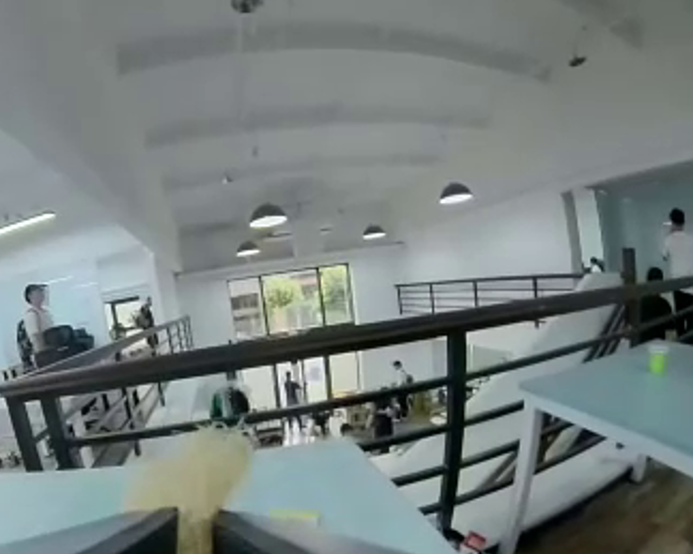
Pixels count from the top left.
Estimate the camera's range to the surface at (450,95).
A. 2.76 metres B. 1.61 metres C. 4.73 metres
C.
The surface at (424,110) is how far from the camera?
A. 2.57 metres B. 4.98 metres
B.
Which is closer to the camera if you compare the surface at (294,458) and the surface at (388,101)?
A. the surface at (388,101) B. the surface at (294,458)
B.
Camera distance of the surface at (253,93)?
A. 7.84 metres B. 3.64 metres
B.
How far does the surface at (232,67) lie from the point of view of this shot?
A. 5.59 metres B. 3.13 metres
B.
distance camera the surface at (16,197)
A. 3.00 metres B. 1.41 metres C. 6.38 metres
A.
